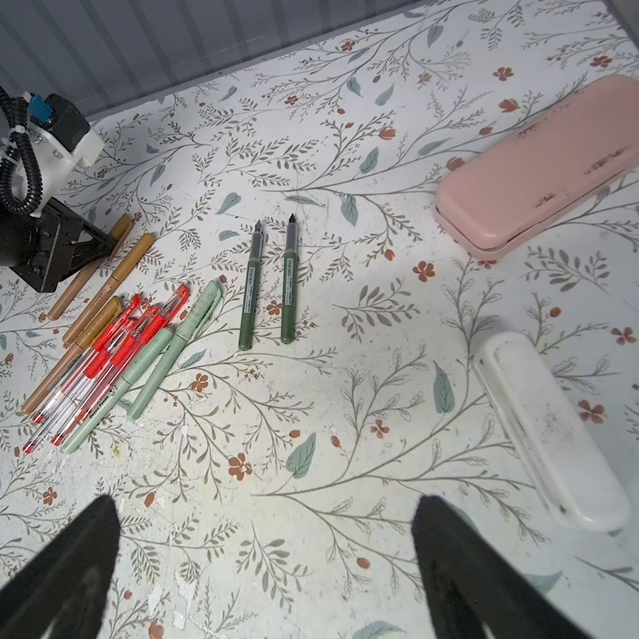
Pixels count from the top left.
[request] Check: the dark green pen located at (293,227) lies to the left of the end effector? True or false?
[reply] false
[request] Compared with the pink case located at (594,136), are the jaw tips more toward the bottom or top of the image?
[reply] bottom
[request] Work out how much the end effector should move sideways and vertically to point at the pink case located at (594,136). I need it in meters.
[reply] right: 0.234 m; up: 0.079 m
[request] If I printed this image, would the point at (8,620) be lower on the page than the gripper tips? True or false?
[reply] true
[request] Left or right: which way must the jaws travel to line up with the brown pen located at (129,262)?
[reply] left
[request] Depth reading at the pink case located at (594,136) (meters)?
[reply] 0.261 m
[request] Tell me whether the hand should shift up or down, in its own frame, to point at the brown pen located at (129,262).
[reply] down
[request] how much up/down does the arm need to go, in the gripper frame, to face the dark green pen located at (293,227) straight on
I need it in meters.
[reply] up: 0.005 m
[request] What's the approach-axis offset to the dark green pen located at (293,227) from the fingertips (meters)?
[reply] 0.273 m
